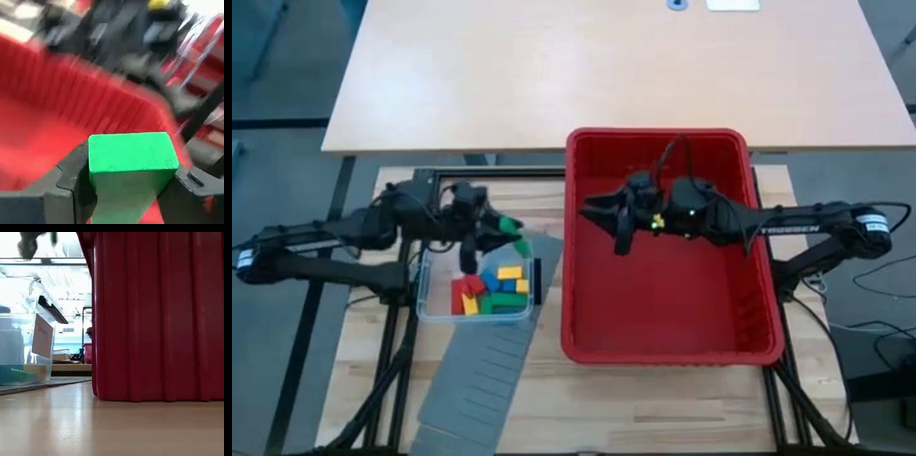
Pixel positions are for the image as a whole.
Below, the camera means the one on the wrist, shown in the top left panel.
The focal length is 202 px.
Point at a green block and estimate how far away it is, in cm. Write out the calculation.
Location: (131, 155)
Edges: (89, 180), (173, 176)
Size in the image = √((173 − 89)² + (180 − 176)²) = 84 px
Real size ≈ 3.1 cm
Distance from the camera = focal length × real size ÷ size in the image = 202 × 3.1 ÷ 84 = 7.5 cm
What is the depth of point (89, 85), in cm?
58.7
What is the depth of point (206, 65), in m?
2.039
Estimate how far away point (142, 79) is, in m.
1.158
